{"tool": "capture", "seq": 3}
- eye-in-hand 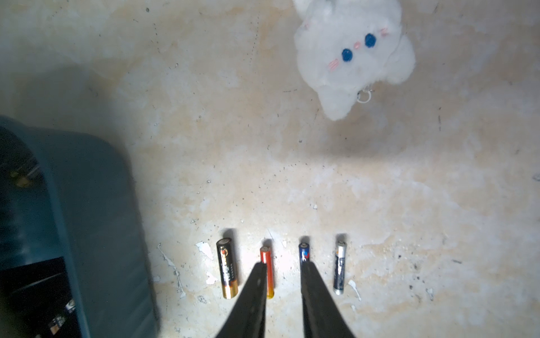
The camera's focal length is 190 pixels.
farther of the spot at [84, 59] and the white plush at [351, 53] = spot at [84, 59]
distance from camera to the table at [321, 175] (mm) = 166
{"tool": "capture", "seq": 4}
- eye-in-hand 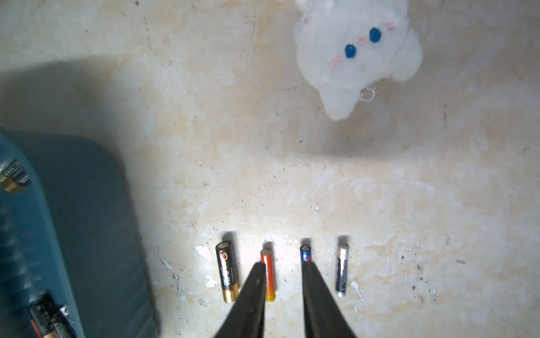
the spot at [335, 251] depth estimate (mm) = 167
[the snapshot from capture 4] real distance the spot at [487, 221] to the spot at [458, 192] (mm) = 33
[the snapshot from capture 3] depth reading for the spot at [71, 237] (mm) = 122
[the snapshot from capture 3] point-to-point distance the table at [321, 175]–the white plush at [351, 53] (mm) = 88
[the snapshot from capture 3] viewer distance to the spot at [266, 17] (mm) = 158
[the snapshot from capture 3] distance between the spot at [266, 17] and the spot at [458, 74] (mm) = 159
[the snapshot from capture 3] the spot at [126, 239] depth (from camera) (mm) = 164
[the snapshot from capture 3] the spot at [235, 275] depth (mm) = 177
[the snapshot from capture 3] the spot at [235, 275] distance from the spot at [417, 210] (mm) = 169
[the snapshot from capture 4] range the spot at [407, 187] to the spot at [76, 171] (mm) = 250
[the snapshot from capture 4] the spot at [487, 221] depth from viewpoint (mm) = 152
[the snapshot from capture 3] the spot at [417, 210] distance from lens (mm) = 160
